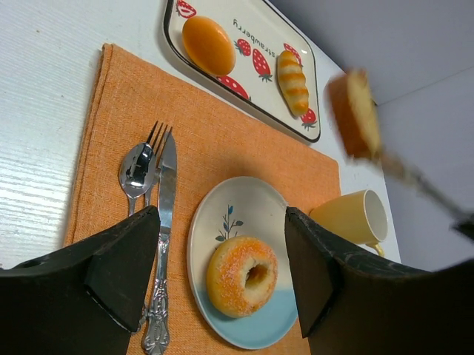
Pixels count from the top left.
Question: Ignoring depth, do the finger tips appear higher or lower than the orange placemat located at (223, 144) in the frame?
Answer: lower

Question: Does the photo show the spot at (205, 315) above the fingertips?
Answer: no

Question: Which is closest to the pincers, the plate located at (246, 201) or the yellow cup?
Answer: plate

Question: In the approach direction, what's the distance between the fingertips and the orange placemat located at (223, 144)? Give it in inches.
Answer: 7.8

